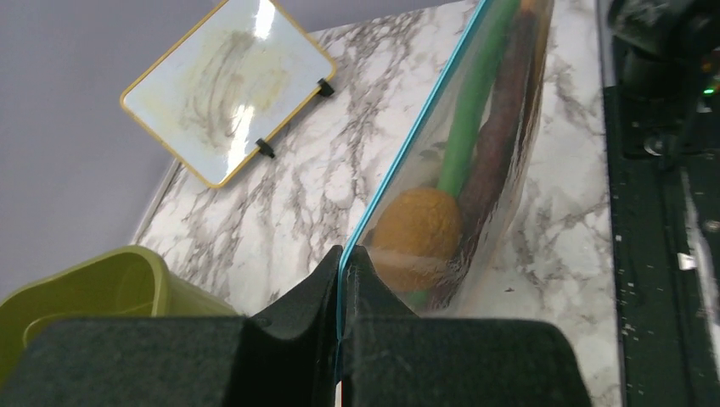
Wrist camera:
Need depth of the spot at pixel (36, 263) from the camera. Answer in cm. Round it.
That's 55 centimeters.
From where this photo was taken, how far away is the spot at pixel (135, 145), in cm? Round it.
Around 68 centimeters.
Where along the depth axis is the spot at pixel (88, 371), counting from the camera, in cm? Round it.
3 centimeters from the camera.
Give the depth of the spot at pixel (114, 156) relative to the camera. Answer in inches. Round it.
I'd estimate 26 inches.
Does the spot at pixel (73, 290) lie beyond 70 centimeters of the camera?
no
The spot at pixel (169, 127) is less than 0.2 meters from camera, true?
no
